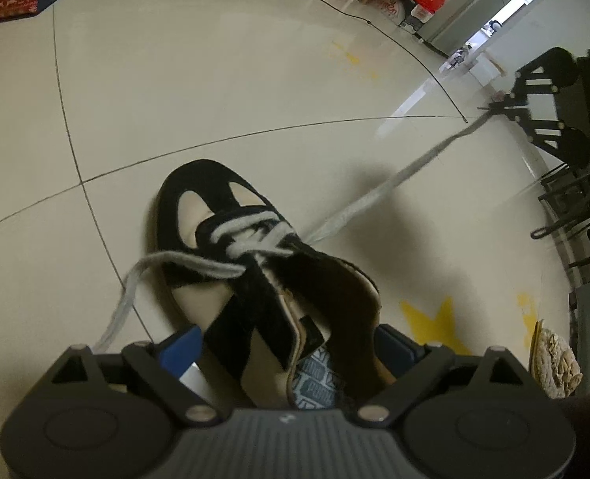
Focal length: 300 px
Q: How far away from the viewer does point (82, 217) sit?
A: 185 mm.
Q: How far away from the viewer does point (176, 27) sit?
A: 351 mm.
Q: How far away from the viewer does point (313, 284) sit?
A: 183 mm.
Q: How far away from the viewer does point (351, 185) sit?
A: 351 mm.
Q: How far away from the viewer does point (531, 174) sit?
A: 1550 mm.
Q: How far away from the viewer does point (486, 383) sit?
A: 62 mm.
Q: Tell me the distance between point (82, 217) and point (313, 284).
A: 182 mm.
